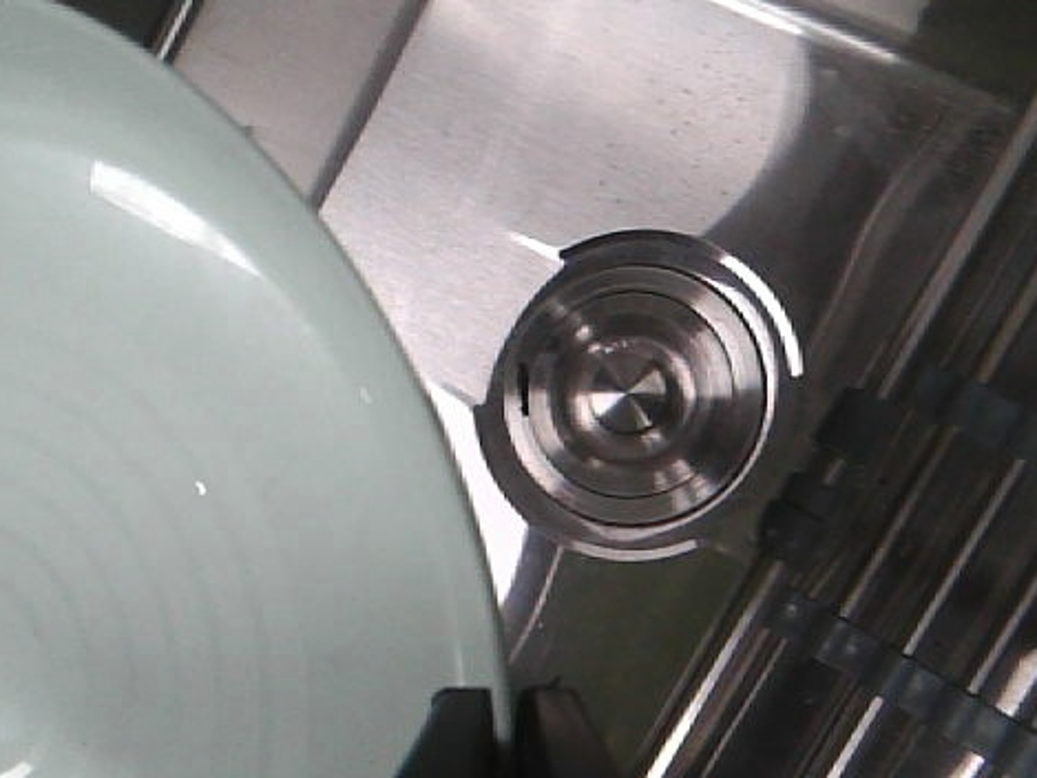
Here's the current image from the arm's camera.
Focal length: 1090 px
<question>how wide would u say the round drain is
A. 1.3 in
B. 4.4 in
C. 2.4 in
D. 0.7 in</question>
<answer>B</answer>
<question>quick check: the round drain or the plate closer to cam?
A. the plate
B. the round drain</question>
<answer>A</answer>
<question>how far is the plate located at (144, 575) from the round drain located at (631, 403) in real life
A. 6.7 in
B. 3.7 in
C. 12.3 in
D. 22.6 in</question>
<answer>C</answer>
